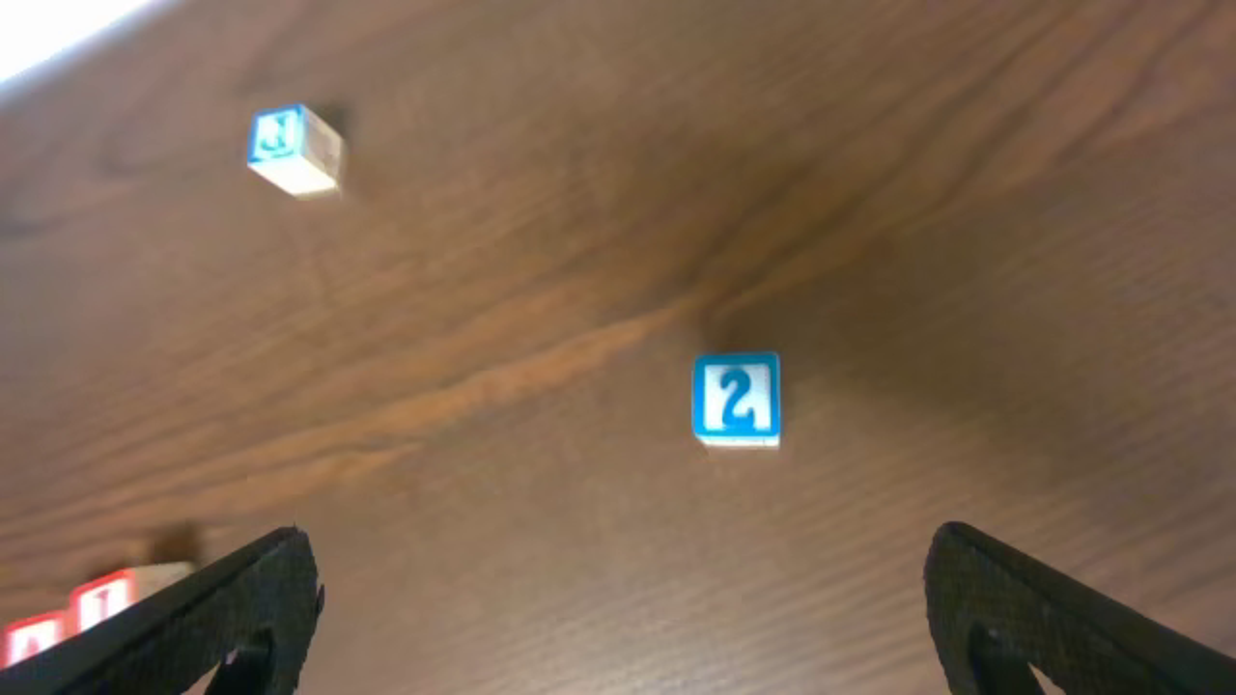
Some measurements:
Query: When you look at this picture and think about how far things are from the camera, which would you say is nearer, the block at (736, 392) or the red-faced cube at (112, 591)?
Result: block
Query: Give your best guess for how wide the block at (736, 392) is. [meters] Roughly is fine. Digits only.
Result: 0.03
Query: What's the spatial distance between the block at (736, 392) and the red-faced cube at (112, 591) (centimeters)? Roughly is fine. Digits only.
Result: 27
